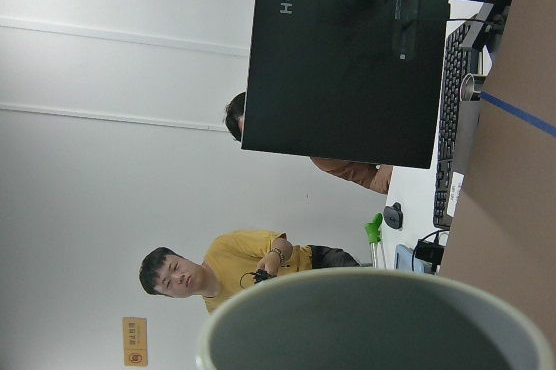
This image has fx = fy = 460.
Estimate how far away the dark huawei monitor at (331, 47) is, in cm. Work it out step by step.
Physical size ≈ 31.4 cm
Opposite edges: (252, 40), (442, 59)
Apparent size = √((442 − 252)² + (59 − 40)²) = 191 px
Distance from the camera = focal length × physical size ÷ apparent size = 460 × 31.4 ÷ 191 = 75.6 cm
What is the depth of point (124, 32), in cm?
237.4
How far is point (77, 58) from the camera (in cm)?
239.4
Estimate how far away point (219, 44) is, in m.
2.447
